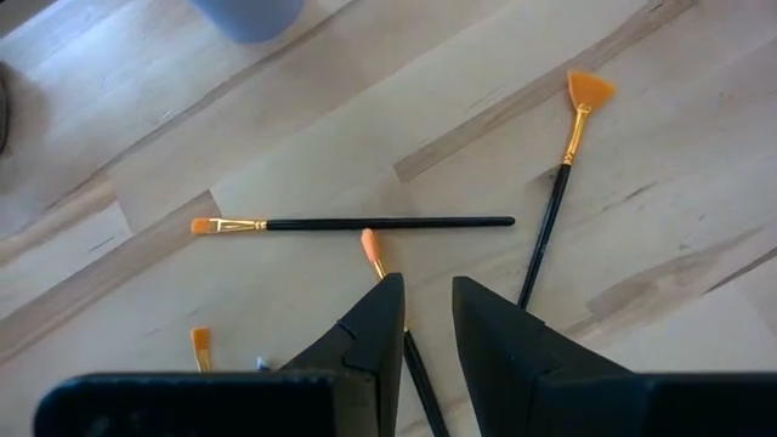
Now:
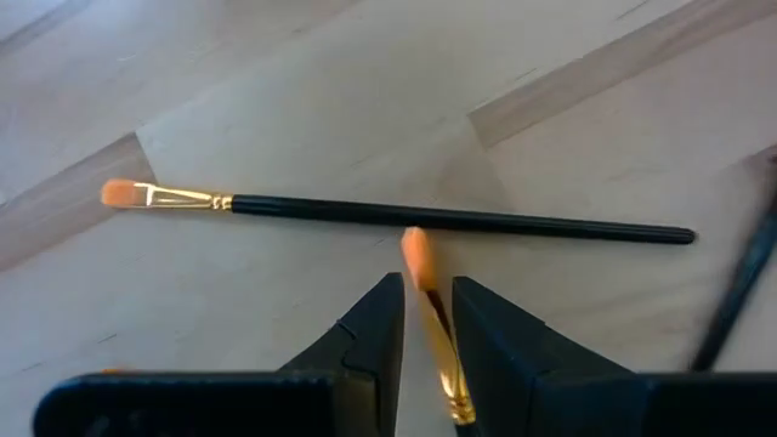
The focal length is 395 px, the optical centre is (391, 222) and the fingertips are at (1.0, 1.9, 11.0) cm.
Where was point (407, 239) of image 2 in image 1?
[363, 236]
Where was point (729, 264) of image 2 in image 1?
[534, 235]
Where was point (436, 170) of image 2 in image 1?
[378, 197]
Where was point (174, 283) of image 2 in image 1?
[234, 275]
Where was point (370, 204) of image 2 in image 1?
[345, 219]
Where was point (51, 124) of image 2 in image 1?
[160, 189]
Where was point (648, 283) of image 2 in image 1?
[493, 249]
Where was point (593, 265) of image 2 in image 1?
[464, 241]
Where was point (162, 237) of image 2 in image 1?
[226, 248]
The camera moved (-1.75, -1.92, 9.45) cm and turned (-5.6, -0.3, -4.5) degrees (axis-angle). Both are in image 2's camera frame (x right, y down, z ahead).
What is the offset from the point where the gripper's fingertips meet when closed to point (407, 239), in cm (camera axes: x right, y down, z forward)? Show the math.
Match in image 1: (363, 236)
Lens distortion: small
With the camera's turn undone = (363, 236) rotated by (5.6, 0.3, 4.5) degrees = (366, 195)
Shift in y = 195 − 239 = -44 px
Pixels from centre = 195 − 222 = -27 px
Depth = (focal length × move down − pixels from centre × move ahead) / shift = (395 × (-1.92) − (-27) × 9.45) / (-44) = (-758.4 − (-255.15)) / (-44) = -503.25 / (-44) = 11.4 cm
Right of the camera = (x − centre x) × depth / focal length = (407 − 391) × 11.4 / 395 = 0.5 cm
Down from the camera = (y − centre y) × depth / focal length = (239 − 222) × 11.4 / 395 = 0.5 cm
Offset = (right, down, depth) − fingertips = (0.5, 0.5, 11.4) − (1.0, 1.9, 11.0) = (-0.5, -1.4, 0.4) cm
Would closing now pinch that exact spot? maybe
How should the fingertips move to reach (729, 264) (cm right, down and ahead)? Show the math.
Match in image 1: (534, 235)
Lens distortion: small
With the camera's turn undone = (534, 235) rotated by (5.6, 0.3, 4.5) degrees = (536, 208)
Shift in x = 536 − 729 = -193 px
Pixels from centre = 536 − 391 = 145 px
Depth = (focal length × move right − pixels from centre × move ahead) / shift = (395 × (-1.75) − 145 × 9.45) / (-193) = (-691.25 − 1370.25) / (-193) = -2061.5 / (-193) = 10.7 cm
Right of the camera ≈ 9.3 cm
Down from the camera ≈ 1.2 cm
Offset = (right, down, depth) − fingertips = (9.3, 1.2, 10.7) − (1.0, 1.9, 11.0) = (8.3, -0.7, -0.3) cm
Would closing now pinch that exact spot? no
